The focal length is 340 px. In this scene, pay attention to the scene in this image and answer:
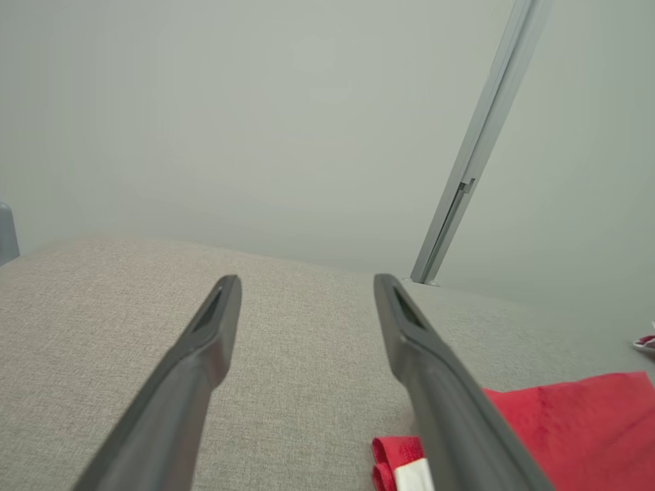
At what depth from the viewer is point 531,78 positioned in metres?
0.659

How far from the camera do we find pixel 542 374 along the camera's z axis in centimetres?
35.4

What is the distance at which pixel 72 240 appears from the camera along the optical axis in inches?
16.63

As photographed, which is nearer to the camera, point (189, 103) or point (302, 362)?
point (302, 362)

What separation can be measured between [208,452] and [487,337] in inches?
12.66

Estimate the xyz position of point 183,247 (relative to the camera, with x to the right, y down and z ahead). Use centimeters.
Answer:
(-20.0, 0.3, 45.9)

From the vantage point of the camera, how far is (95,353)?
0.255 meters

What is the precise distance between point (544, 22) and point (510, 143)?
22.5 centimetres

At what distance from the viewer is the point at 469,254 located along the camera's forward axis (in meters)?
0.822

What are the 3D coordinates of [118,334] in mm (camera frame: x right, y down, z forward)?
(-178, 76, 279)

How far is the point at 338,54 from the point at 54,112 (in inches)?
21.95

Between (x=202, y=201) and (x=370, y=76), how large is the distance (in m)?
0.424

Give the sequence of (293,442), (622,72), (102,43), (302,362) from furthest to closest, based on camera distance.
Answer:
(622,72), (102,43), (302,362), (293,442)

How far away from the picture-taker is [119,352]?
261 mm

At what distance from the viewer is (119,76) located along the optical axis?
1.940 ft

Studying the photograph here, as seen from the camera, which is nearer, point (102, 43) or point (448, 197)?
point (102, 43)

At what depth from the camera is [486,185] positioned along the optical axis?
75.1cm

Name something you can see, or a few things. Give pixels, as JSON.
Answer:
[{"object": "garment", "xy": [589, 430]}]
